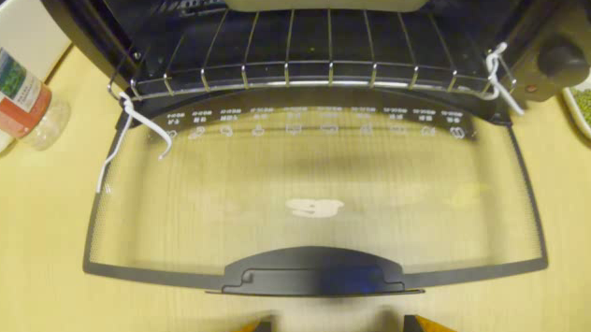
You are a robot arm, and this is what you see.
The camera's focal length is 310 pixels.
Hey, which is nearer the camera, the surface at column 405, row 310 or the surface at column 239, row 4?
the surface at column 405, row 310
Which is nearer to us in this shot, the surface at column 89, row 163 or the surface at column 569, row 240?
the surface at column 569, row 240
Please tell me the depth of the surface at column 353, row 131 as seen from the camera.
204 mm
